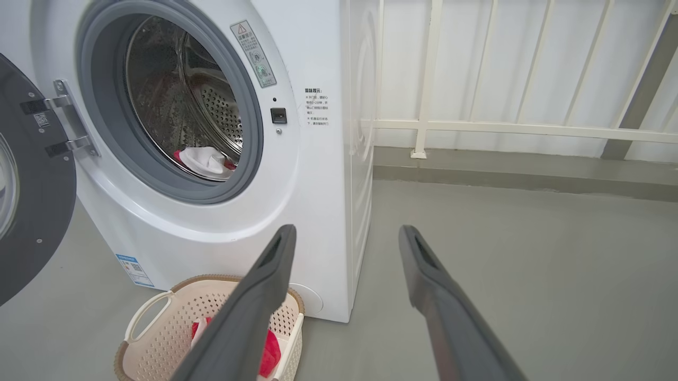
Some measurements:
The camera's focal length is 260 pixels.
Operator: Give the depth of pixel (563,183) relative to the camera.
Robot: 1035 millimeters
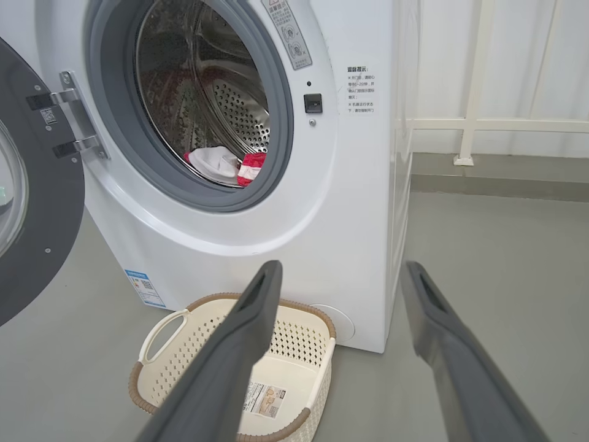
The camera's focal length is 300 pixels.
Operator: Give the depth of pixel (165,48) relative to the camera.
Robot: 608 millimeters
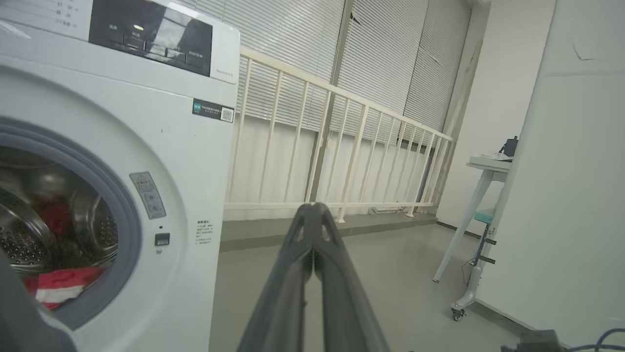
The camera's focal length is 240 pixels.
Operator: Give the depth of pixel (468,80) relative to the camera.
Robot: 2468 millimeters
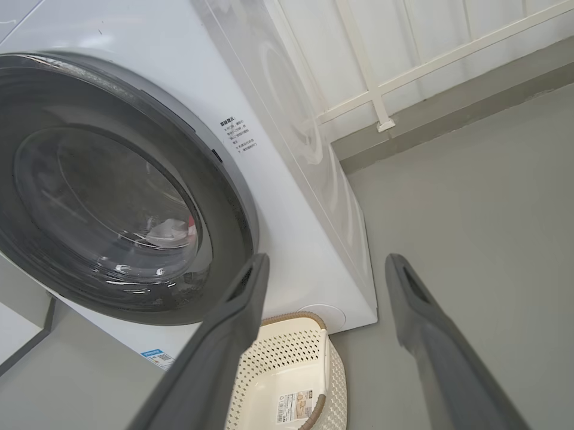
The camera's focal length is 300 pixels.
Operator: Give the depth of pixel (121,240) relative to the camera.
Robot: 633 millimeters
